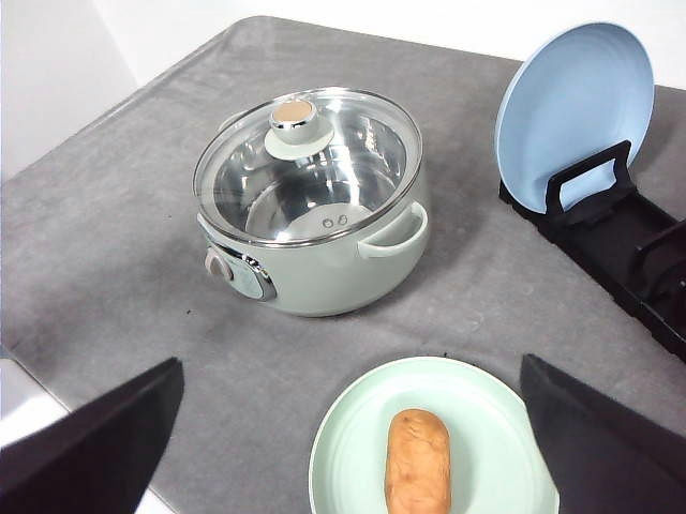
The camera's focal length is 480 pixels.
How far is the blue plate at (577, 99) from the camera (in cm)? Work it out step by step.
Real size ~ 19.2 cm
Edges: (496, 155), (650, 67)
Size in the image = sqrt((650 - 496)**2 + (155 - 67)**2) = 177 px
Distance = focal length * real size / size in the image = 480 * 19.2 / 177 = 52.1 cm
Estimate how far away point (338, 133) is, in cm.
56.7
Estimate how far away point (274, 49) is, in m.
0.946
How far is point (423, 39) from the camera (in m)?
0.873
